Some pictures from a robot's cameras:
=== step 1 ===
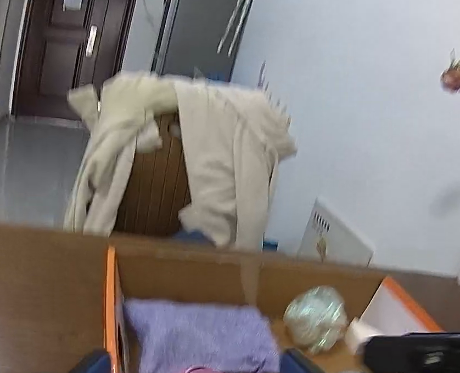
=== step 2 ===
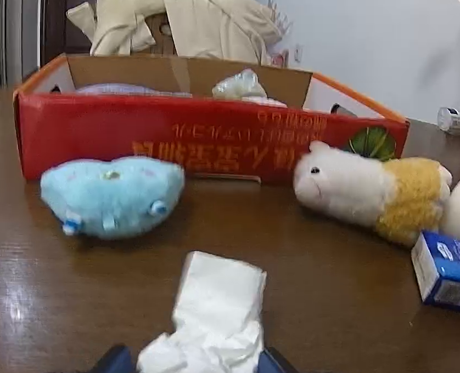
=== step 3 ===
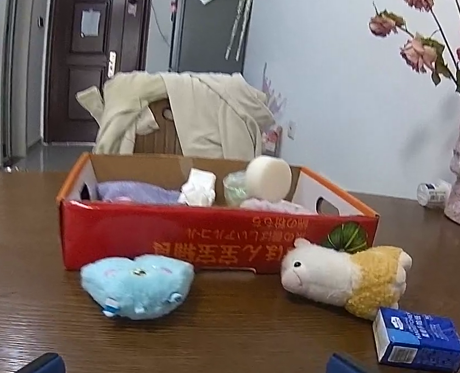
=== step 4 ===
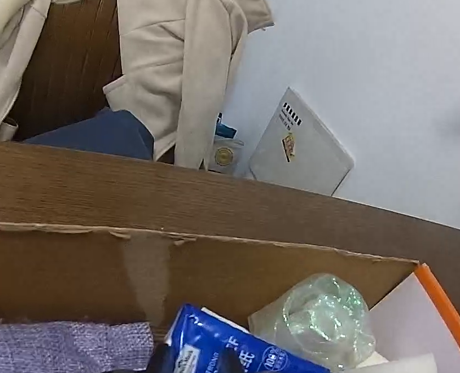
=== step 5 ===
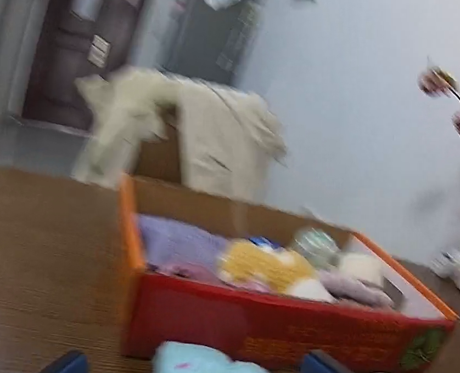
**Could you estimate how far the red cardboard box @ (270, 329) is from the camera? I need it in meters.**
0.280 m.

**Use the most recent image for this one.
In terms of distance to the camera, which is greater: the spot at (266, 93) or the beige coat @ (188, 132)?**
The spot at (266, 93).

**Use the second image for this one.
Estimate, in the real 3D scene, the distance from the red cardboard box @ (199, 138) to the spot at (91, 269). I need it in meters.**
0.135 m.

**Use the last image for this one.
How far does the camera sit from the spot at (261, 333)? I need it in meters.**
0.279 m.

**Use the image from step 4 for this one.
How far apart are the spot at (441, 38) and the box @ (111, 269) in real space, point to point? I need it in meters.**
0.889 m.

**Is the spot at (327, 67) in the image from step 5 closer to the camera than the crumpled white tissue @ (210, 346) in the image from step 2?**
No.

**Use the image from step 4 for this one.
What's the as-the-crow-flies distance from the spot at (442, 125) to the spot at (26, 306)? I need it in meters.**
0.828 m.

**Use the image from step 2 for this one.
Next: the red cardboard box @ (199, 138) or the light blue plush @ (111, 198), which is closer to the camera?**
The light blue plush.

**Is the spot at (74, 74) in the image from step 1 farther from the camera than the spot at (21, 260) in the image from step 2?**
Yes.

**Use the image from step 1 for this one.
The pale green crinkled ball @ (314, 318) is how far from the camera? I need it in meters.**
0.391 m.

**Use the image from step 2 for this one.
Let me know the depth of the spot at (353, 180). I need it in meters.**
0.277 m.

